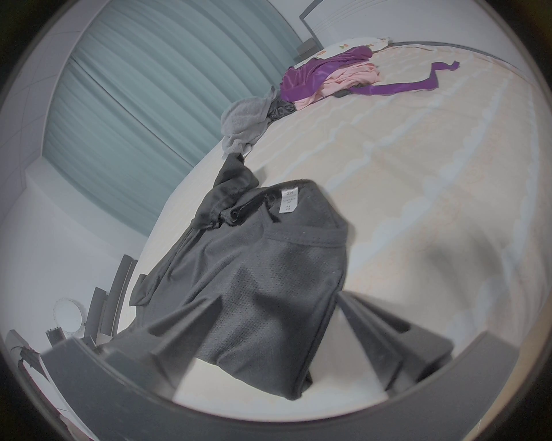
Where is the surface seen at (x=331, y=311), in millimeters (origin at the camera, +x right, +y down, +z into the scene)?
(37, 59, 84)

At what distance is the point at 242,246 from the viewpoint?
0.568 feet

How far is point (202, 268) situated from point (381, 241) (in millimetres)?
214

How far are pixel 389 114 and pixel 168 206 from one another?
4.029ft

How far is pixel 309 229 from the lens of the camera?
110 mm

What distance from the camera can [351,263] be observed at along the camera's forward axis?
0.095 m

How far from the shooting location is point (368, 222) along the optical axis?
10.2 cm

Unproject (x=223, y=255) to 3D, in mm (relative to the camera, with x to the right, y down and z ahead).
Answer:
(-66, 44, 181)

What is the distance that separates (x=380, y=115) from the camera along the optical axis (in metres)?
0.154

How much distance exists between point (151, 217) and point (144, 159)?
92.0 cm

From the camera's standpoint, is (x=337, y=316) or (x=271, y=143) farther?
(x=271, y=143)

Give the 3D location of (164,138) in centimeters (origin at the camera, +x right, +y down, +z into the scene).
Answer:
(-116.3, -85.9, 121.3)

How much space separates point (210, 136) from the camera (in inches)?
52.51

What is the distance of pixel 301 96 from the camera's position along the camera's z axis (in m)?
0.321

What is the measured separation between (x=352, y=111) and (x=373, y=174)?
16.6 centimetres

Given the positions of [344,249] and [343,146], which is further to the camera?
[343,146]

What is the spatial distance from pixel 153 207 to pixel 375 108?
7.958ft

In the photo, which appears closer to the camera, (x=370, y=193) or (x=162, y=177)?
(x=370, y=193)

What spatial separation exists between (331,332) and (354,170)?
143 mm

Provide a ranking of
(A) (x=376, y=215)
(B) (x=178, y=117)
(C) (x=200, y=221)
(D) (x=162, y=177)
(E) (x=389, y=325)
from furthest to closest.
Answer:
(D) (x=162, y=177) > (B) (x=178, y=117) > (C) (x=200, y=221) > (A) (x=376, y=215) > (E) (x=389, y=325)

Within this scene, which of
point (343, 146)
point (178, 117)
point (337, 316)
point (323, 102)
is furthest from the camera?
point (178, 117)

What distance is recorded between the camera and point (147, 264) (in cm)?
50.6

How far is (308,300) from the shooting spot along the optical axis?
0.089 m
